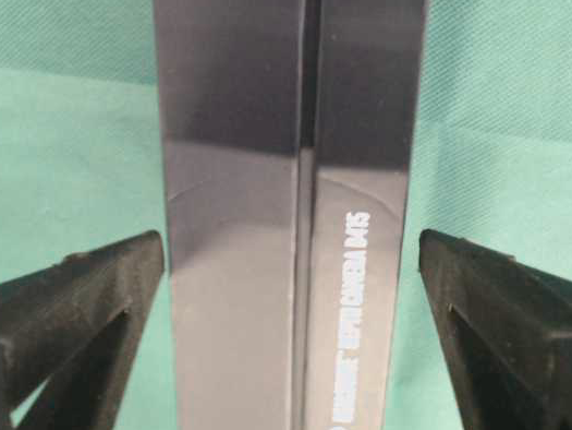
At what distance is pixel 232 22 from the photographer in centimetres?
13.8

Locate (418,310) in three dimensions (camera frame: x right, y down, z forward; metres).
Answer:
(0.050, 0.036, 0.265)

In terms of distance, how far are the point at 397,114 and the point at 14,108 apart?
16.2 centimetres

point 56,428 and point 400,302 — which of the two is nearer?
point 56,428

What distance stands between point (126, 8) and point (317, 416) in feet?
0.47

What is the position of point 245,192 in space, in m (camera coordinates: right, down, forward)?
(-0.009, -0.005, 0.153)

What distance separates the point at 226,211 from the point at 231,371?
0.04 metres

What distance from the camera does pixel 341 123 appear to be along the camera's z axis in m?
0.14

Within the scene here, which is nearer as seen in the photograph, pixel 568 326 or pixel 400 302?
pixel 568 326

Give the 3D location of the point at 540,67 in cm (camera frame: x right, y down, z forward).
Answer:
(8.0, -4.6, 22.2)

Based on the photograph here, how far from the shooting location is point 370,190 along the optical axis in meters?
0.15

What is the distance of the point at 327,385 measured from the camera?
0.17 m

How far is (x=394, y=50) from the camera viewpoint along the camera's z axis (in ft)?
0.45

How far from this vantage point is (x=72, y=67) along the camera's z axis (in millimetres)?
242

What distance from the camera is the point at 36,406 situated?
0.404 ft

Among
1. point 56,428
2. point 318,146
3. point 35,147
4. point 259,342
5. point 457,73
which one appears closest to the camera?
point 56,428

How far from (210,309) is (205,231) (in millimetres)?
21

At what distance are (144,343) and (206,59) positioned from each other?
0.574 ft

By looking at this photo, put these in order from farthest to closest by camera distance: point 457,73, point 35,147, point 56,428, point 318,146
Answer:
point 35,147 → point 457,73 → point 318,146 → point 56,428

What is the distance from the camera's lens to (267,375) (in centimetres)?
17.4

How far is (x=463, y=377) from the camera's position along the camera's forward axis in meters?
0.13

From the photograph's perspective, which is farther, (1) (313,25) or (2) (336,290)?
(2) (336,290)

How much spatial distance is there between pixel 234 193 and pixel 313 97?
0.03 metres
